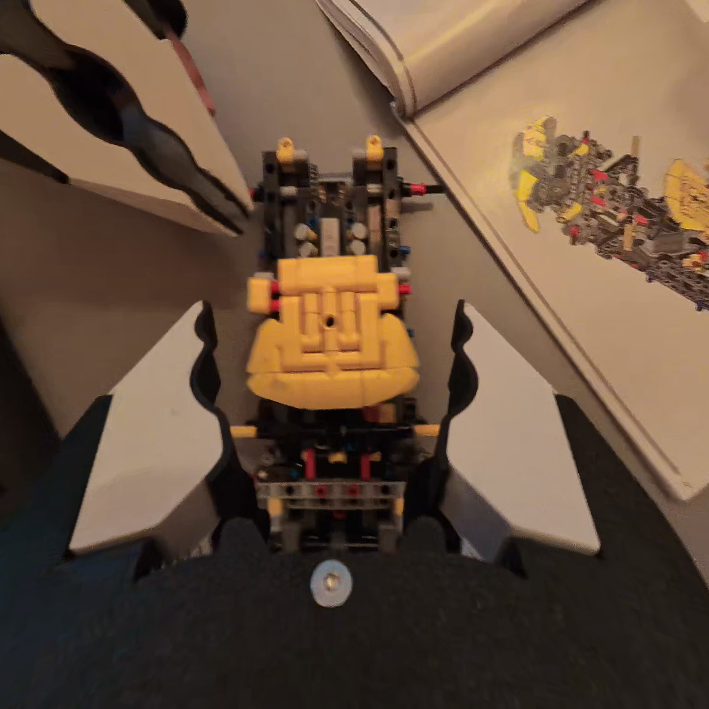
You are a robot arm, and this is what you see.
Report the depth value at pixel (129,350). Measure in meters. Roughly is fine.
The depth is 0.21m.
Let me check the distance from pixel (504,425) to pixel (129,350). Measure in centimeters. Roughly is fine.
The distance is about 22cm.
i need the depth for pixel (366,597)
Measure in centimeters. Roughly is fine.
Somewhere near 5cm.
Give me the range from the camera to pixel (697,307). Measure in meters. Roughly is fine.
Somewhere near 0.21m.
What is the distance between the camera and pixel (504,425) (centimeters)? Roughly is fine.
It's about 8cm away.
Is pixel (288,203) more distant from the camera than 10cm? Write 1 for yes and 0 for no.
1
